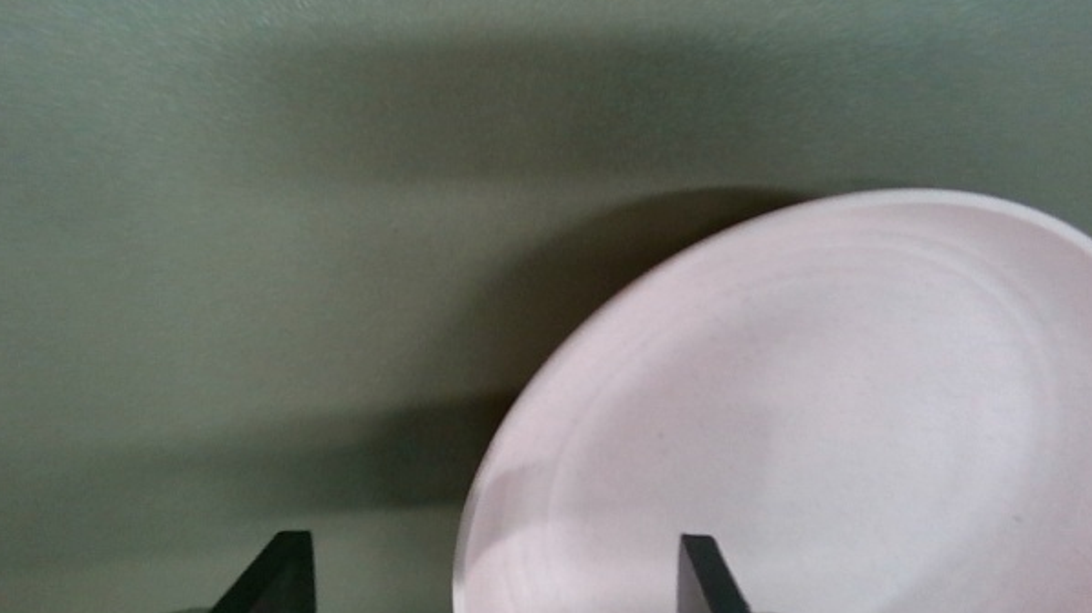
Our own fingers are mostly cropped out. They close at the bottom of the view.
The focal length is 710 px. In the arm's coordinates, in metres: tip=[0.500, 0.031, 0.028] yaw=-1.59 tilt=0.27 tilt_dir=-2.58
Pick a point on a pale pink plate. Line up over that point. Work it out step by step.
Pale pink plate: pixel (806, 453)
Spot straight below the gripper: (490, 557)
Gap right in the image ≈ 0.090 m
Gap up in the image ≈ 0.012 m
Image right, in the arm's axes = (cos(yaw), sin(yaw)) = (cos(-1.59), sin(-1.59)) = (-0.019, -1.000)
Image up, in the arm's axes = (-sin(yaw), cos(yaw)) = (1.000, -0.019)
Move = gap right × image right + gap up × image up = 0.090 × (-0.019, -1.000) + 0.012 × (1.000, -0.019) = (0.010, -0.090) m
Goal = tip + move = (0.500, 0.031) + (0.010, -0.090) = (0.510, -0.059) m
Length of the move = √(0.010² + (-0.090)²) = 0.091 m
Lined up already (within 0.02 m)? 0.091 ≥ 0.02, so no
